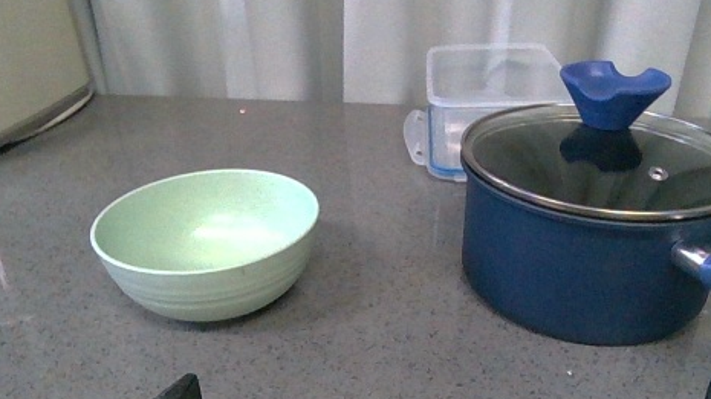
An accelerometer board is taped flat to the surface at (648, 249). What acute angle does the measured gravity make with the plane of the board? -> 4 degrees
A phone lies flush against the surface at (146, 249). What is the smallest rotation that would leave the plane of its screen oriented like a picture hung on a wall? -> 28 degrees
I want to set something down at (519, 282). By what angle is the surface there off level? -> 86 degrees
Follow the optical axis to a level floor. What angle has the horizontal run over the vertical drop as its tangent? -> 65 degrees
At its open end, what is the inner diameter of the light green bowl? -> 121 mm
